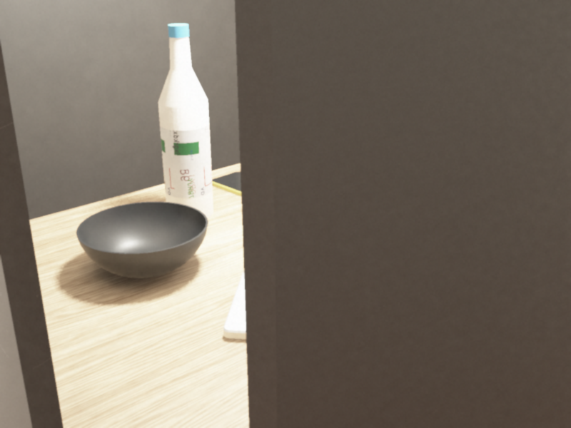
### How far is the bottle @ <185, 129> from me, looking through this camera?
1041 mm

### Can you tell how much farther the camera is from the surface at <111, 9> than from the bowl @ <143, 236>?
280 mm

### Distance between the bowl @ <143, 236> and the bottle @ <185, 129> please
174 mm

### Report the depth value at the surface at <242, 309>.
821 mm

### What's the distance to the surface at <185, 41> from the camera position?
1018 mm

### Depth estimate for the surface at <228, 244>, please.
1019 mm

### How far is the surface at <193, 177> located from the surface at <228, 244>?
129 mm

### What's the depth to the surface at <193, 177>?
1074 mm

